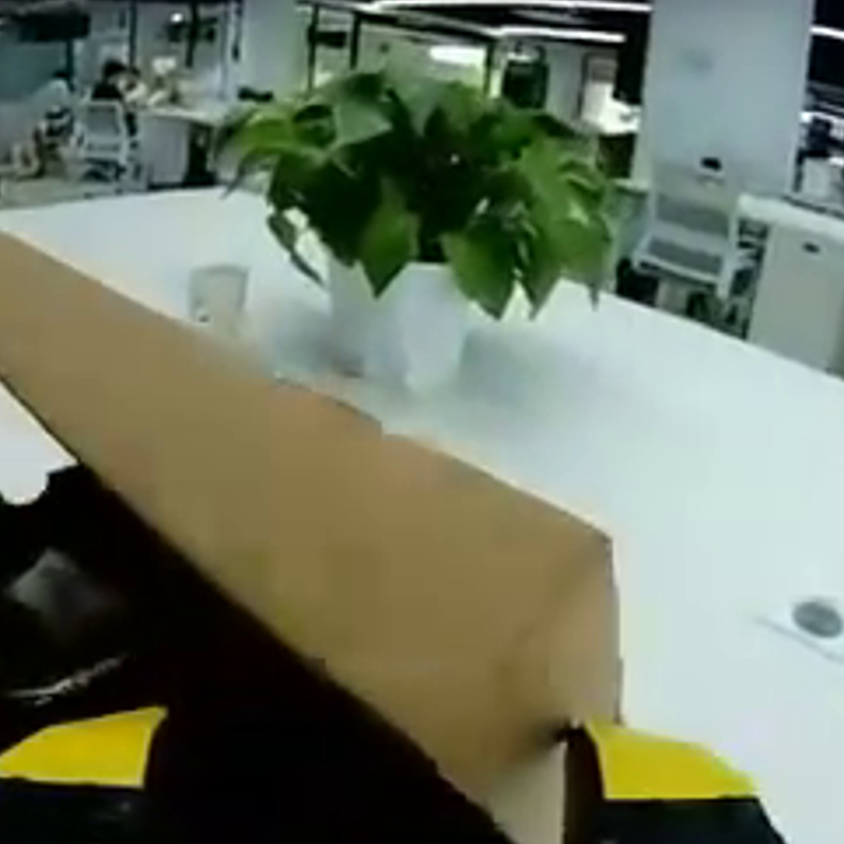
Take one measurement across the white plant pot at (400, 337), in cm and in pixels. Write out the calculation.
Real size ≈ 13.4 cm
Opposite edges: (334, 327), (471, 327)
Size in the image = 471 - 334 = 137 px
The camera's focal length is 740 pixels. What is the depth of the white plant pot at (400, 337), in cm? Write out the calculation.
Distance from the camera = focal length * real size / size in the image = 740 * 13.4 / 137 = 72.4 cm
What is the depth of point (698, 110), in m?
4.95
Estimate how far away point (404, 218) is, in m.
0.57
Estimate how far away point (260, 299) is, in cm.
95.6
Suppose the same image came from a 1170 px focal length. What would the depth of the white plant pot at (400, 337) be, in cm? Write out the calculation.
Distance from the camera = focal length * real size / size in the image = 1170 * 13.4 / 137 = 114.4 cm
